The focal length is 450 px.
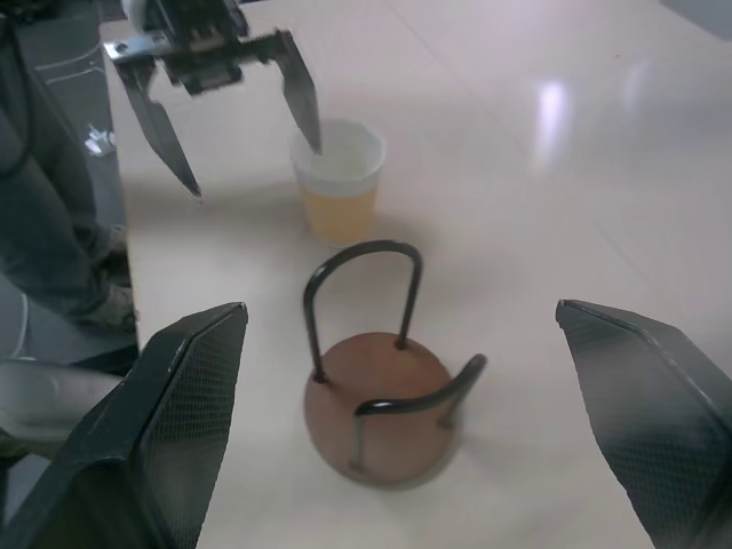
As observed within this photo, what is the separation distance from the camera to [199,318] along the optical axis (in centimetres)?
8.6

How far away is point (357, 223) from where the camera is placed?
14.15 inches

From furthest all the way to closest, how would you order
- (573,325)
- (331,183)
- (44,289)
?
(44,289) > (331,183) > (573,325)

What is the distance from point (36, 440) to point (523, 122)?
550mm

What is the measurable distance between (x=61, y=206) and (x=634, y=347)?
1.104m

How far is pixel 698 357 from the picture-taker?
6.9 cm

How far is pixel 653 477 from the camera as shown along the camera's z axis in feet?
0.233

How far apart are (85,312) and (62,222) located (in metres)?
0.243

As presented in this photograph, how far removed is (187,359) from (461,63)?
0.571 metres

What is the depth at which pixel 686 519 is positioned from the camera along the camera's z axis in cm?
6.5

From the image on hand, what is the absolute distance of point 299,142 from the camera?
1.096 feet

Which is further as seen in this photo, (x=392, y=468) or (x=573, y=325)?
(x=392, y=468)

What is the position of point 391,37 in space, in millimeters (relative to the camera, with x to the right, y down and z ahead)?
(41, -310, 583)

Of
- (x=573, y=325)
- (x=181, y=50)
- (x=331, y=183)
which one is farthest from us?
(x=331, y=183)

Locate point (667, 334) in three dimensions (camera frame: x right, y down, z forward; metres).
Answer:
(0.051, 0.010, 0.074)

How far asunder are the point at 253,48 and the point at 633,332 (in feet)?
0.840

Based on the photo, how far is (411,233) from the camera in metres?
0.385

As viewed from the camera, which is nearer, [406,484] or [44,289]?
[406,484]

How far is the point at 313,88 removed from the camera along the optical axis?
0.264 metres

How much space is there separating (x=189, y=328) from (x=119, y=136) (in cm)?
46.8

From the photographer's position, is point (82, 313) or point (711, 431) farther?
point (82, 313)

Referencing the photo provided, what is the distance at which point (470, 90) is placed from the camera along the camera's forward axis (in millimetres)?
516

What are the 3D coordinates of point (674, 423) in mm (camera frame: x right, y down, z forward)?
(47, 22, 67)
